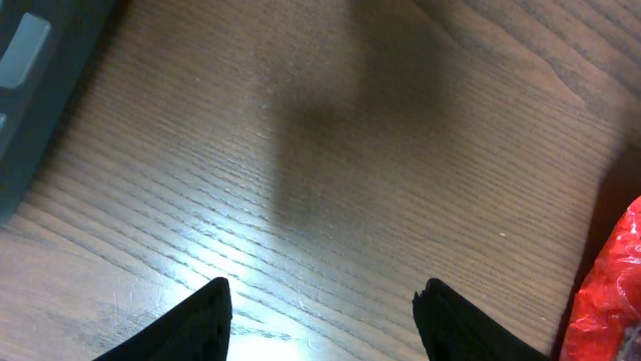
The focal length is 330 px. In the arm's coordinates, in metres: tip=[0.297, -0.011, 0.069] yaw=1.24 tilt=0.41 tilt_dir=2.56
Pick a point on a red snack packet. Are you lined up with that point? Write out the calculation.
Red snack packet: pixel (602, 334)
Going straight down, the gripper lands at: (304, 234)
Error right in the image ≈ 0.160 m
Error up in the image ≈ -0.052 m
Image right, in the arm's axes = (cos(yaw), sin(yaw)) = (cos(1.24), sin(1.24)) = (0.325, 0.946)
Image up, in the arm's axes = (-sin(yaw), cos(yaw)) = (-0.946, 0.325)
Move = error right · image right + error up · image up = 0.160 · (0.325, 0.946) + (-0.052) · (-0.946, 0.325) = (0.101, 0.134) m
Goal = tip + move = (0.297, -0.011) + (0.101, 0.134) = (0.398, 0.123) m
Length of the move = √(0.101² + 0.134²) = 0.168 m
Lined up (within 0.02 m)? 0.168 ≥ 0.02, so no
